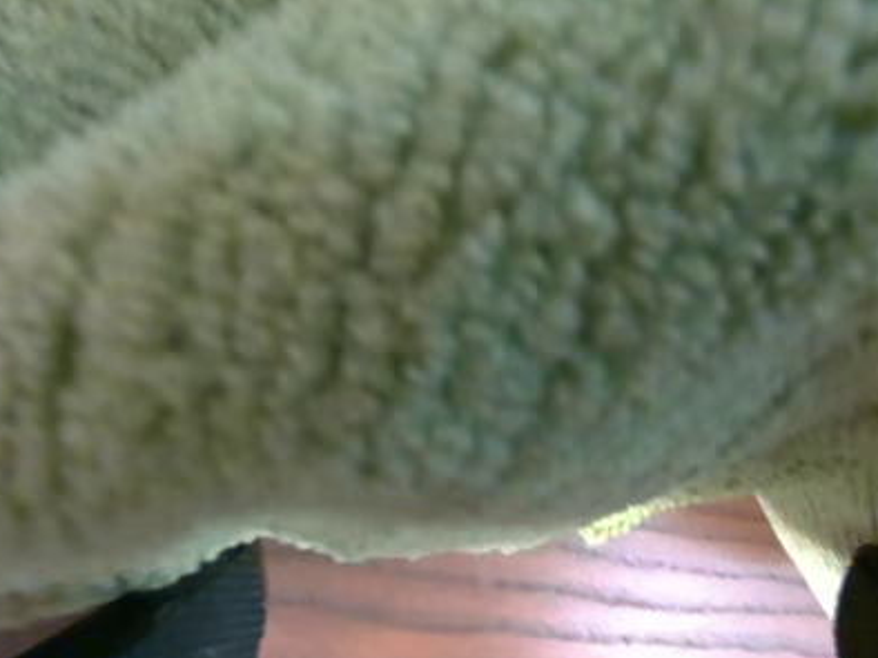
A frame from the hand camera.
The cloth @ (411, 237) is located 2 inches from the end effector's fingertips.
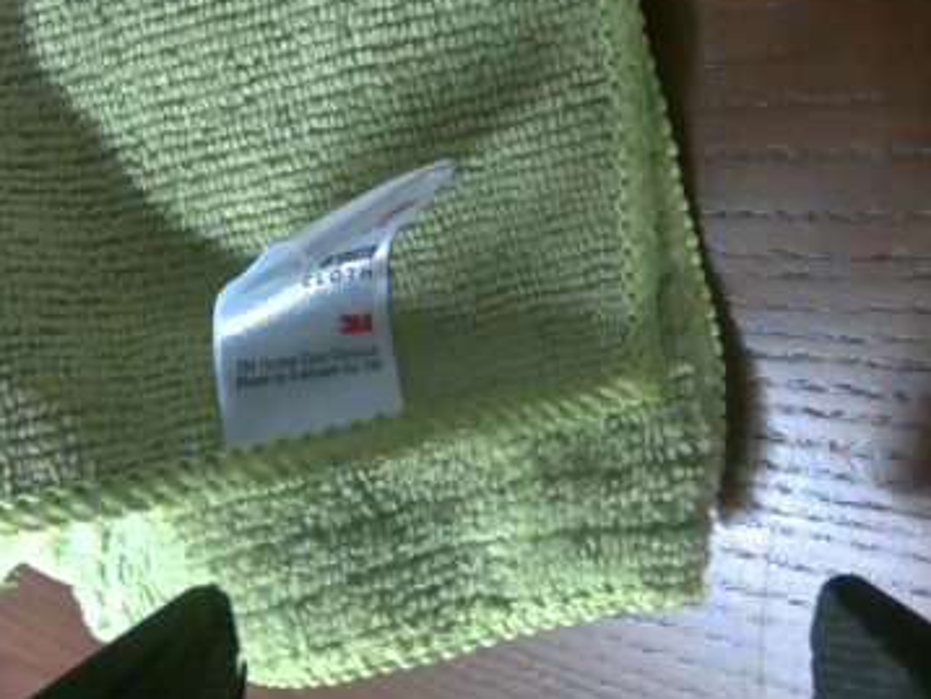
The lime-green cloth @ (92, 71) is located 3 inches from the end effector's fingertips.
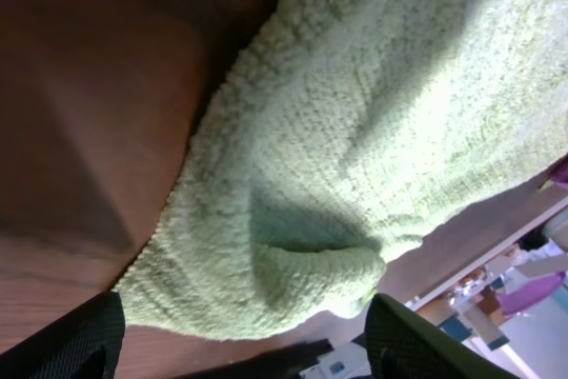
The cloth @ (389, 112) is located 3 inches from the end effector's fingertips.
